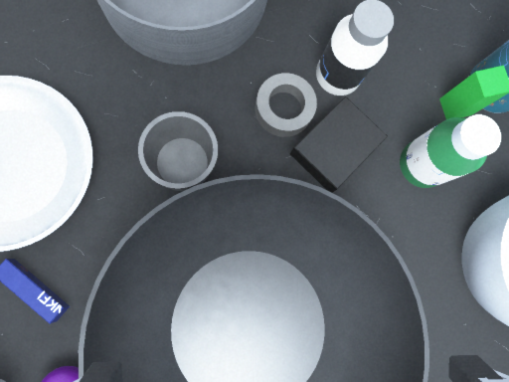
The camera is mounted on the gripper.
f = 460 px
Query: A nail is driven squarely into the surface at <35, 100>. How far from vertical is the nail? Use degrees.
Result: 25
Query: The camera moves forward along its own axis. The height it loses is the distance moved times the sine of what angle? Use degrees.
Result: 79
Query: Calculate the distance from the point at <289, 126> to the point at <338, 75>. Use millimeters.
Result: 59
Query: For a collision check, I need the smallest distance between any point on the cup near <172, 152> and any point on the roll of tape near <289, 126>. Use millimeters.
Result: 50
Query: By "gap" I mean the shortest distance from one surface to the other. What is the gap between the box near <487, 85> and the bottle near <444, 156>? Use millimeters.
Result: 25
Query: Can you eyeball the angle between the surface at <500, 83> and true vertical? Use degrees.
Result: 90
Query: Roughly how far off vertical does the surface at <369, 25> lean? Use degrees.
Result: 90
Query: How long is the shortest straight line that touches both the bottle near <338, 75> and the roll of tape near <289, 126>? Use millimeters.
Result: 16
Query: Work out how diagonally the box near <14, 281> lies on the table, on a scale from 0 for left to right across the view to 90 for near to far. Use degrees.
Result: 39
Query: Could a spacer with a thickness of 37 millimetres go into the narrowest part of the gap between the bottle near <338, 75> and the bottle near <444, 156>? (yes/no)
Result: yes
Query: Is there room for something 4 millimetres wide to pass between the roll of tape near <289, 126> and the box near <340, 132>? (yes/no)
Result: yes
